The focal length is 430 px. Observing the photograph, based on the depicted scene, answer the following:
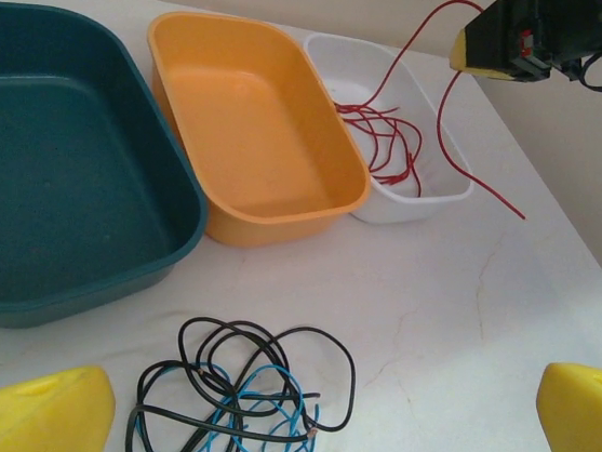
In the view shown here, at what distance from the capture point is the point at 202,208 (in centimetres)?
30.4

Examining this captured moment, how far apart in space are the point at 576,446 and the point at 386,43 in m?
0.736

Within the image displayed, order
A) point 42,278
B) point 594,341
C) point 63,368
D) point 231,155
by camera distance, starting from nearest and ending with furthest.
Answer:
point 63,368, point 42,278, point 231,155, point 594,341

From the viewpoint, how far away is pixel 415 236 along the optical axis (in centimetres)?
48.0

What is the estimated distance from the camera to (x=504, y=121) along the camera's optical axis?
79.6cm

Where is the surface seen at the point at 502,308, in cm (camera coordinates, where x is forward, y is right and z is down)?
(47.6, 23.1, 9.5)

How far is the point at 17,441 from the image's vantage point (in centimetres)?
6.9

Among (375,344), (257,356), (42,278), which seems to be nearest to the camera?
(42,278)

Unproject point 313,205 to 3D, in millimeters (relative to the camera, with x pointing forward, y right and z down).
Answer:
(434, 13, -20)

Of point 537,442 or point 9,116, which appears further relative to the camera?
point 537,442

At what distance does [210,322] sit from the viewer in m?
0.332

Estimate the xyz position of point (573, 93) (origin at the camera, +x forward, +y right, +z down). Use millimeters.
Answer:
(691, 457, -222)

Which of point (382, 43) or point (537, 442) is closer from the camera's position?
point (537, 442)

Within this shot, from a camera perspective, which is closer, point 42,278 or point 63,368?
point 63,368

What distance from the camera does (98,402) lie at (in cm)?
9.1

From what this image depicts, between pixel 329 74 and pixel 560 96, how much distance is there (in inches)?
17.27

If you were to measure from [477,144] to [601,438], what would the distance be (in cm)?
64.1

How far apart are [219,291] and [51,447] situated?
0.893ft

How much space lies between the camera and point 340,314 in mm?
384

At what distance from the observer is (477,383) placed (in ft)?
1.331

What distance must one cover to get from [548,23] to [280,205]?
26.8cm

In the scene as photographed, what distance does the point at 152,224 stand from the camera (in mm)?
350

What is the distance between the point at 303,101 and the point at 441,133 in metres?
0.176
